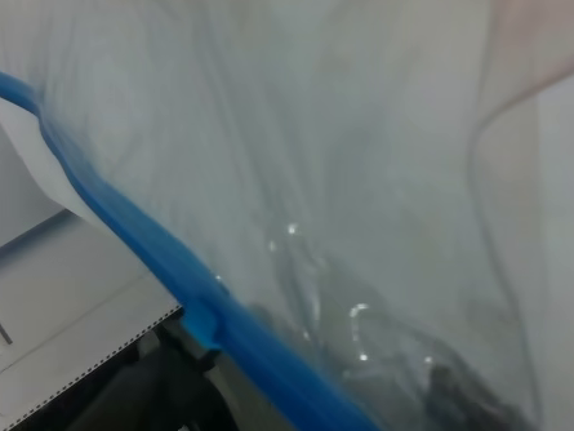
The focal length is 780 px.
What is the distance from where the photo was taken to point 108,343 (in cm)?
145.9

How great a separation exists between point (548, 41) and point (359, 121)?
0.096 metres

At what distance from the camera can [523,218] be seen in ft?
0.776

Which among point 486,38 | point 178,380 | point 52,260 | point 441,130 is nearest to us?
point 486,38

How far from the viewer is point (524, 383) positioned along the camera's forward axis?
274 millimetres

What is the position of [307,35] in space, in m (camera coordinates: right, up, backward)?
(0.007, 0.063, -0.277)

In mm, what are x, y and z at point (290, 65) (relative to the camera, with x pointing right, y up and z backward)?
(1, 57, -296)

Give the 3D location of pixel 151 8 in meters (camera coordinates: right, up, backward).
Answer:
(-0.062, 0.095, -0.360)

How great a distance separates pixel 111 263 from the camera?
1402 millimetres

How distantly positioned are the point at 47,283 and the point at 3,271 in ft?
0.260

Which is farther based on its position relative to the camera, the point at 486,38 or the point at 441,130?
the point at 441,130

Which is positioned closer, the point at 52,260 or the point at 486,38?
the point at 486,38

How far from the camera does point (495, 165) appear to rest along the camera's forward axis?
9.17 inches

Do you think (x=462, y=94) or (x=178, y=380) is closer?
(x=462, y=94)

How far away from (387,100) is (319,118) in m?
0.043

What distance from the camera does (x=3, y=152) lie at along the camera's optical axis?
85.7cm

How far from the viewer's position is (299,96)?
0.301m

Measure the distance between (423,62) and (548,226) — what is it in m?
0.060

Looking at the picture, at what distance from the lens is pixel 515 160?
0.226 metres

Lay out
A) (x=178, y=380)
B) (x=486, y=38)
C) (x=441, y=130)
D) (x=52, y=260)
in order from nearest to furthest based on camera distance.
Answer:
1. (x=486, y=38)
2. (x=441, y=130)
3. (x=178, y=380)
4. (x=52, y=260)

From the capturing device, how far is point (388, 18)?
234 millimetres

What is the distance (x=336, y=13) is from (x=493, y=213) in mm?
81

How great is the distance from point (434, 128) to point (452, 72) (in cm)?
2.4
